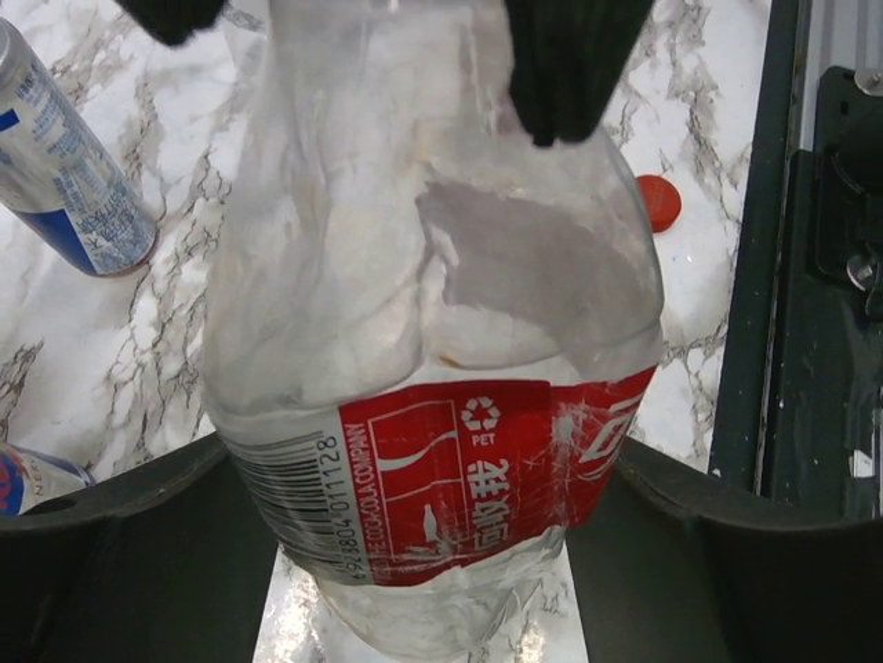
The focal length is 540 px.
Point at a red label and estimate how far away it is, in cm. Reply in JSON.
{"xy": [467, 468], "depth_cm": 6.3}
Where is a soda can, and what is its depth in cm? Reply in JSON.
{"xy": [62, 185], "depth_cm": 24.5}
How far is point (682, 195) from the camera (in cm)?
37.5
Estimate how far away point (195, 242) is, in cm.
32.9
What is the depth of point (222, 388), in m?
0.06
